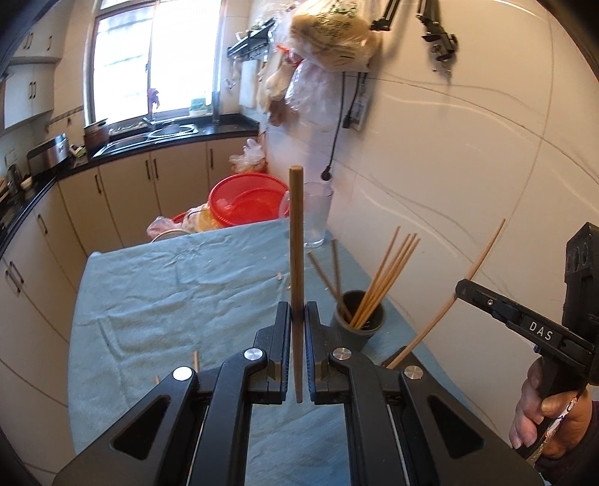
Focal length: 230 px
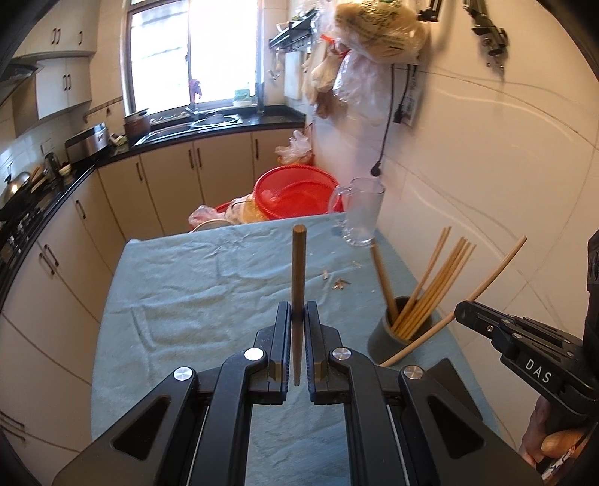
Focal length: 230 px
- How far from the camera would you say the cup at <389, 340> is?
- 28.3 centimetres.
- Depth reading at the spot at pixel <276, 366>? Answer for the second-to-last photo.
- 7.1 centimetres.
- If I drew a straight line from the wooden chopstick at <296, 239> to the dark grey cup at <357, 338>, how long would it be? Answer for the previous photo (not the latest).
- 27.5 centimetres.
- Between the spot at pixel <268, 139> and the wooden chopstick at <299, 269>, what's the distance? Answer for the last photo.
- 140.5 centimetres.
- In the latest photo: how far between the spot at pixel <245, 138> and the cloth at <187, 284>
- 112.9 centimetres.
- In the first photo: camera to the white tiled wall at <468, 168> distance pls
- 34.4 centimetres.
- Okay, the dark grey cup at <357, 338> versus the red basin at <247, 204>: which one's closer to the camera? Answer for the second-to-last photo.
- The dark grey cup.
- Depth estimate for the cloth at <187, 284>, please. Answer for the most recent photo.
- 44.0 centimetres.
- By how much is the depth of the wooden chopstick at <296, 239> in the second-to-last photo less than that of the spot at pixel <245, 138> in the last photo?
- 117.3 centimetres.
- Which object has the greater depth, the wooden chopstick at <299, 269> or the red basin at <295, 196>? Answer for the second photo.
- The red basin.
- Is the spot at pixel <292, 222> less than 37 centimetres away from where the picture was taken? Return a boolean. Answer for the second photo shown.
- False
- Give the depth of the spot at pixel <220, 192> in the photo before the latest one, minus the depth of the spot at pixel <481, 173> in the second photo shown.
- 56.3 centimetres.
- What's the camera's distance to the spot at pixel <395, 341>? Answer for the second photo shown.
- 27.3 centimetres.
